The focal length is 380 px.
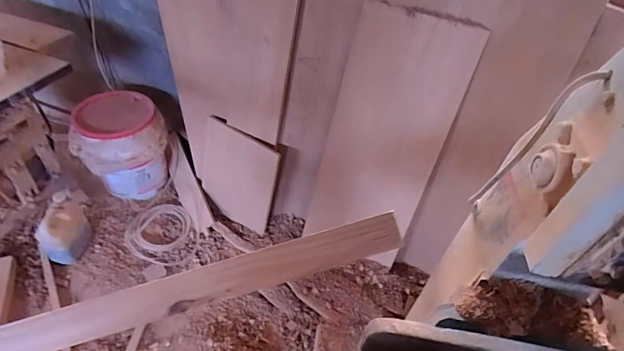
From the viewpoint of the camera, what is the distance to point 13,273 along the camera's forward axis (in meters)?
1.399

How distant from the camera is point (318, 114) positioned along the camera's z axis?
1.405m

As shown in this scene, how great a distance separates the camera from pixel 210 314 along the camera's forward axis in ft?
4.560

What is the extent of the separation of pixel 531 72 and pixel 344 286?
923 mm

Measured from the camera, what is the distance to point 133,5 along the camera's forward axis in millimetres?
1543

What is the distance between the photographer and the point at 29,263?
4.640 ft

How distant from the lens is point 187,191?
5.816 feet

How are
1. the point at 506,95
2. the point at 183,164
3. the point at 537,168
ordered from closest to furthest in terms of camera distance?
the point at 537,168 < the point at 506,95 < the point at 183,164

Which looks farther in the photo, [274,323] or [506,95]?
[274,323]

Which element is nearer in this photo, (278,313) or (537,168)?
(537,168)

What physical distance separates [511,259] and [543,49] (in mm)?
709

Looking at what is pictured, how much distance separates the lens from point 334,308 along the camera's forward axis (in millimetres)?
1359

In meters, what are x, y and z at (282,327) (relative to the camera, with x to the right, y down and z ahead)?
(-0.107, 0.550, 1.376)

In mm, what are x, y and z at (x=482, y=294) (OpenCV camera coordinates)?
(281, 197, 628)

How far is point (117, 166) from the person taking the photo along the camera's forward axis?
1.522 metres

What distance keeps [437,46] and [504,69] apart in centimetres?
20.1

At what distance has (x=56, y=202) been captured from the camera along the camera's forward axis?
4.484 ft

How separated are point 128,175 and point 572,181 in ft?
5.189

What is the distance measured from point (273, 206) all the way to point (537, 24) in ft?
3.594

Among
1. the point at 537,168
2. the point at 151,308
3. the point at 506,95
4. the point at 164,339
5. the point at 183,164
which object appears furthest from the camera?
the point at 183,164

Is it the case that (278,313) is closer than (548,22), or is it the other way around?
(548,22)

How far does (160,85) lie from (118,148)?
17.09 inches

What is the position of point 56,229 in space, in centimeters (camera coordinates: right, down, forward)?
(-89.8, 19.1, 133.6)
